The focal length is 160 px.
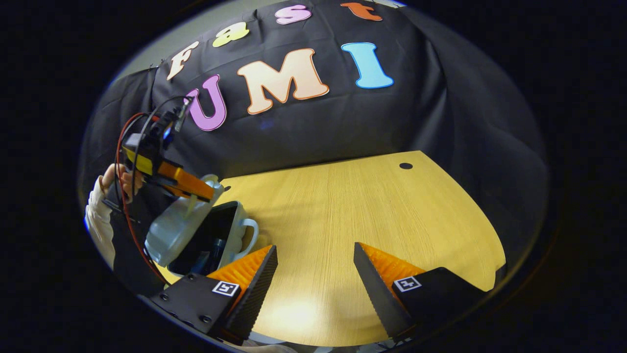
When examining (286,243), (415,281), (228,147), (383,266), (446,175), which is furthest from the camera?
(228,147)

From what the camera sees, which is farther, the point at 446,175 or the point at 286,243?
the point at 446,175

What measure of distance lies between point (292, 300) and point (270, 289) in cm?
5.9

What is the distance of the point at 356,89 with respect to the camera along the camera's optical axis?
54.9cm

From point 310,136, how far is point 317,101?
183 millimetres

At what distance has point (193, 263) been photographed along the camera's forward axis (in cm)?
30.4

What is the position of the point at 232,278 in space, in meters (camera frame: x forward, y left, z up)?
(0.079, 0.056, -0.075)

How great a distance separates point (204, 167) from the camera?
836 millimetres

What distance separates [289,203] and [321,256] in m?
0.265

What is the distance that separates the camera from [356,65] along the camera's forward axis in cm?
49.1

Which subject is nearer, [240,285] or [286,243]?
[240,285]

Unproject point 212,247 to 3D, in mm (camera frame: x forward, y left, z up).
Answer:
(372, 307, -225)

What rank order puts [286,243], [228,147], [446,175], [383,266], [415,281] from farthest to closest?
[228,147] → [446,175] → [286,243] → [383,266] → [415,281]

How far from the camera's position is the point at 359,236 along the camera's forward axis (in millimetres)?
346

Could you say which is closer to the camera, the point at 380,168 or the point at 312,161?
the point at 380,168

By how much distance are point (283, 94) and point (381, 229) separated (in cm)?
68.2

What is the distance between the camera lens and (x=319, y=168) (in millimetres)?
725

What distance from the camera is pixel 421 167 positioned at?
0.521 metres

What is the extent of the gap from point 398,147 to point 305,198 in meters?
0.517

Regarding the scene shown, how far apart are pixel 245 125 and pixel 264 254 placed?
0.726 meters

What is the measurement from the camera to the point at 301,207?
19.89 inches

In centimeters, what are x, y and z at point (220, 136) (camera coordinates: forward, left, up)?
(70.8, 49.7, 27.9)

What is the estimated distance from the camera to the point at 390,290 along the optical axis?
6.3 centimetres
